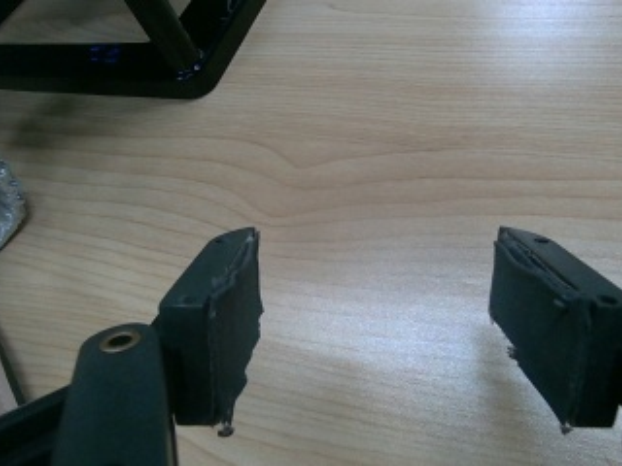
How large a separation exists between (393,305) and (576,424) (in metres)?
0.08

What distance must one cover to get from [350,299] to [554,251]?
78mm

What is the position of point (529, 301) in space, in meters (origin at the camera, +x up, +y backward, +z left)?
(-0.014, -0.080, -0.043)

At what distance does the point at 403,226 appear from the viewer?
15.7 centimetres

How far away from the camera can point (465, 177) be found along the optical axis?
6.26 inches

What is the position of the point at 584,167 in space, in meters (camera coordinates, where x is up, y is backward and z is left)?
(0.024, -0.147, -0.100)

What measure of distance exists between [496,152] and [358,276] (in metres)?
0.07

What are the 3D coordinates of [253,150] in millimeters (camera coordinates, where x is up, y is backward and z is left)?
(38, -197, 26)

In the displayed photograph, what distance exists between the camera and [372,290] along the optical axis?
0.15 m

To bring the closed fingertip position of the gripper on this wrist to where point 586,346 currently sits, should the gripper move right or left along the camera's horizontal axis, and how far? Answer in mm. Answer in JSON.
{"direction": "right", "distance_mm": 28}

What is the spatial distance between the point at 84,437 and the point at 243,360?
37mm

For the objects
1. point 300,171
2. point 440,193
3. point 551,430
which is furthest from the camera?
point 300,171

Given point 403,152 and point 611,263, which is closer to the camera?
point 611,263

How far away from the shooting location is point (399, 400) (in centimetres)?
12.9

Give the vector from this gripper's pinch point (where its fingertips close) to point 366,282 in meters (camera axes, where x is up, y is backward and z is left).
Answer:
(-0.011, -0.039, -0.004)

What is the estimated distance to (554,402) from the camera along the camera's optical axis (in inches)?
2.93

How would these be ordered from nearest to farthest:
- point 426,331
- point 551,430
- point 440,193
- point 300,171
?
point 551,430, point 426,331, point 440,193, point 300,171

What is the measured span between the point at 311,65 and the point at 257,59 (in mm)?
33

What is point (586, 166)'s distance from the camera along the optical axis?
0.15m

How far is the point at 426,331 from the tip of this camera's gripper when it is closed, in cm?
4.2

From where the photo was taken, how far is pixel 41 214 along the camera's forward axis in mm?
216

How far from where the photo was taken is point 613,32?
0.560 feet

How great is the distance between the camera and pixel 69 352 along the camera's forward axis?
0.565ft

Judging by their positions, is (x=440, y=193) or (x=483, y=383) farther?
(x=440, y=193)

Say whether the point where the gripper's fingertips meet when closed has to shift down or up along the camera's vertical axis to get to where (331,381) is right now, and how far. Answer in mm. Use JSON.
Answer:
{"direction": "down", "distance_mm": 42}

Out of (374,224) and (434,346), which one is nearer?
(434,346)

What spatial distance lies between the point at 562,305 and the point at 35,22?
15.17 inches
